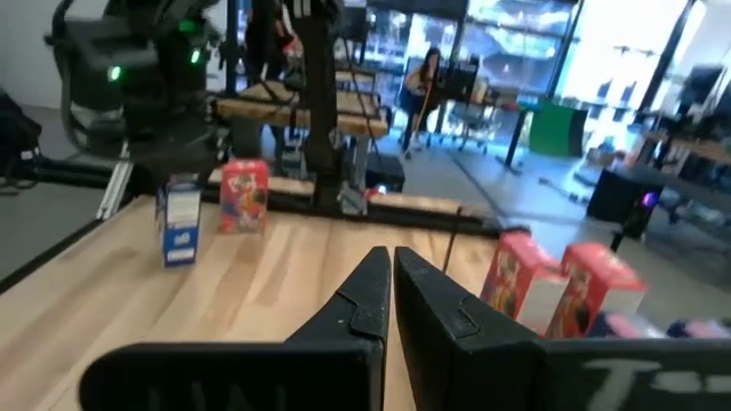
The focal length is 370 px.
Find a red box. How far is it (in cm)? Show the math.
Location: (244, 172)
Endpoints: (220, 195), (266, 196)
Size in pixels = sqrt((266 - 220)**2 + (196 - 195)**2) = 46 px
Physical size ~ 7.3 cm
Distance = focal length * physical size / size in pixels = 370 * 7.3 / 46 = 58.7 cm
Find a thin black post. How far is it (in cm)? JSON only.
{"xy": [676, 34], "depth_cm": 413.8}
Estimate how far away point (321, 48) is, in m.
0.573
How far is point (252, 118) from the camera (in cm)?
160.8
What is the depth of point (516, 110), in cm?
441.4
